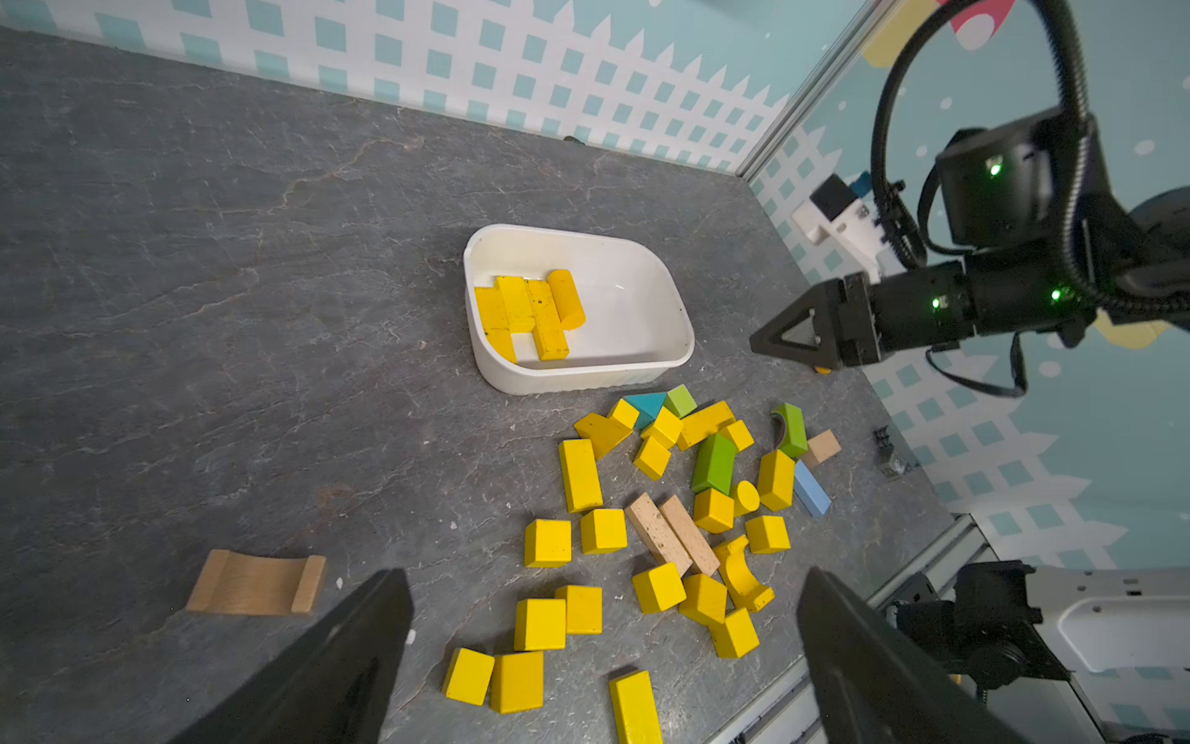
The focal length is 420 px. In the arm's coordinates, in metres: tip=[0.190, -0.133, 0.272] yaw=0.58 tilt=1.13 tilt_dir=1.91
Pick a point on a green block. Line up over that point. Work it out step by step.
Green block: pixel (716, 451)
Going straight down, the gripper lands at: (434, 644)
Error right in the picture ≈ 0.255 m
Error up in the picture ≈ 0.169 m
Picture right, in the arm's axes = (cos(yaw), sin(yaw)) = (cos(0.58), sin(0.58)) = (0.836, 0.548)
Picture up, in the arm's axes = (-sin(yaw), cos(yaw)) = (-0.548, 0.836)
Move = error right * picture right + error up * picture up = 0.255 * (0.836, 0.548) + 0.169 * (-0.548, 0.836) = (0.121, 0.281) m
Target = tip + move = (0.190, -0.133) + (0.121, 0.281) = (0.311, 0.148) m
Distance to move = sqrt(0.121^2 + 0.281^2) = 0.306 m
Lined up already (within 0.02 m)? 0.306 >= 0.02, so no
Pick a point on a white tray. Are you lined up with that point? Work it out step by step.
White tray: pixel (634, 339)
Going straight down, the gripper lands at: (434, 644)
Error right in the picture ≈ 0.173 m
Error up in the picture ≈ 0.301 m
Picture right, in the arm's axes = (cos(yaw), sin(yaw)) = (cos(0.58), sin(0.58)) = (0.836, 0.548)
Picture up, in the arm's axes = (-sin(yaw), cos(yaw)) = (-0.548, 0.836)
Move = error right * picture right + error up * picture up = 0.173 * (0.836, 0.548) + 0.301 * (-0.548, 0.836) = (-0.020, 0.346) m
Target = tip + move = (0.190, -0.133) + (-0.020, 0.346) = (0.170, 0.213) m
Distance to move = sqrt((-0.020)^2 + 0.346^2) = 0.347 m
Lined up (within 0.02 m)? 0.347 >= 0.02, so no
